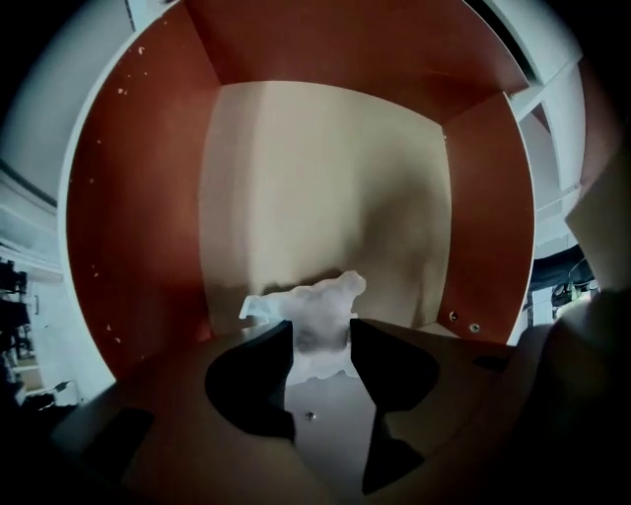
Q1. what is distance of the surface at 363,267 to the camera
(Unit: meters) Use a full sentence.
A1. In camera coordinates, the surface at 363,267 has a depth of 0.112 meters.

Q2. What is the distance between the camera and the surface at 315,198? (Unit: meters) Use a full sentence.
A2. The camera is separated from the surface at 315,198 by 0.102 meters.

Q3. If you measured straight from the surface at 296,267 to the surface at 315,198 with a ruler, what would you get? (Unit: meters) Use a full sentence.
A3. The Euclidean distance from the surface at 296,267 to the surface at 315,198 measures 0.051 meters.

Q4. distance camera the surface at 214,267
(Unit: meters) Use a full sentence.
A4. The distance between the lens and the surface at 214,267 is 0.095 meters.

